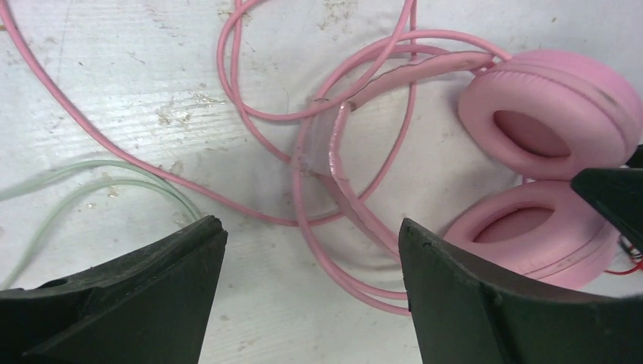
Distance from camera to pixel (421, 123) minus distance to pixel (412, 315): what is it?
Depth difference is 133 millimeters.
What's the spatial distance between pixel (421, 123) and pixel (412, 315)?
Approximately 171 millimeters.
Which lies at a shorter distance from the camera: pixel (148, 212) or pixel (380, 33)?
Should be pixel (148, 212).
